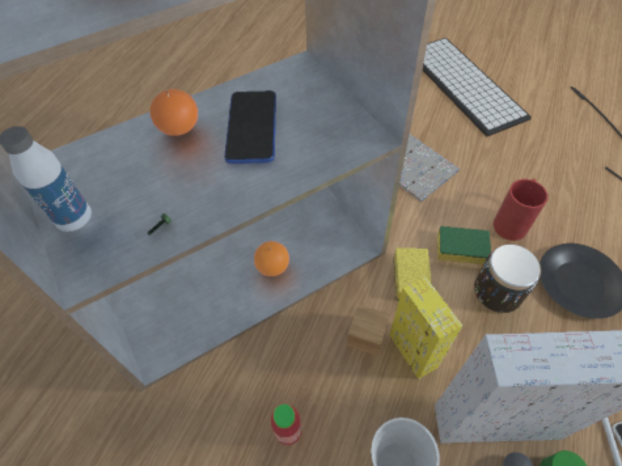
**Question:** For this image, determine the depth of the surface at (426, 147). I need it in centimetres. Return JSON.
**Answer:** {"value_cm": 109.9}

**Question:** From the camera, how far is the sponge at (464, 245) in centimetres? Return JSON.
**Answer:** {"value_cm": 92.9}

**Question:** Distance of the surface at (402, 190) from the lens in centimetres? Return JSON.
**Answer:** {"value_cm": 104.4}

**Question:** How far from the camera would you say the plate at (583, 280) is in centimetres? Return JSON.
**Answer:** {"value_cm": 91.1}

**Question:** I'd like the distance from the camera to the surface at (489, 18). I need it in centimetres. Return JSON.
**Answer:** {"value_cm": 138.2}

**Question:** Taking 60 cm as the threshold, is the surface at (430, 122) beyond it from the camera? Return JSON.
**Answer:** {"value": true}

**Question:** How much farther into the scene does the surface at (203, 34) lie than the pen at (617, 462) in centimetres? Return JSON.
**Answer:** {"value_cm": 63.3}

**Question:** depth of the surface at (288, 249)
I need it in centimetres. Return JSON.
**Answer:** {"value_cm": 95.6}

